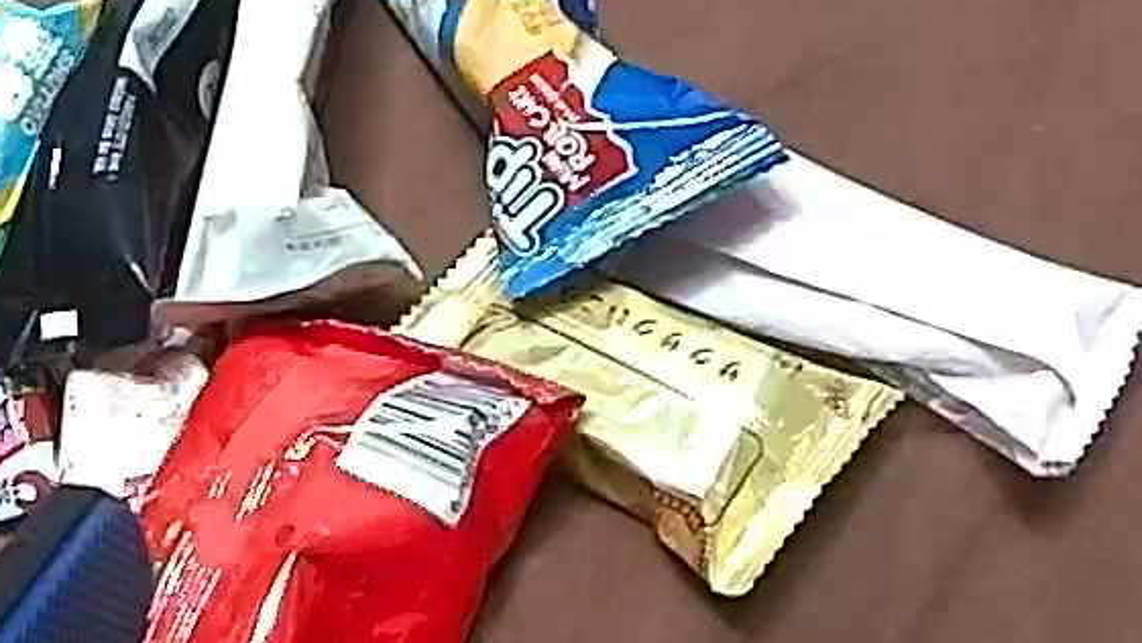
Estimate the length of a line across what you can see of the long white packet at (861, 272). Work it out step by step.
Physical span ≈ 8.7 cm
Edges: (712, 202), (1119, 394)
Span in pixels = sqrt((1119 - 712)^2 + (394 - 202)^2) = 450 px
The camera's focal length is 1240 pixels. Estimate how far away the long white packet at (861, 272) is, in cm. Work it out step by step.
Depth = focal length * physical span / span in pixels = 1240 * 8.7 / 450 = 24.0 cm
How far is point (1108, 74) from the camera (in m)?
0.29
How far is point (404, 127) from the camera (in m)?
0.29
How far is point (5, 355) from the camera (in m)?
0.23
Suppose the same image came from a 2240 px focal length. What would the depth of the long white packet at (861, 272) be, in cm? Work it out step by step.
Depth = focal length * physical span / span in pixels = 2240 * 8.7 / 450 = 43.3 cm
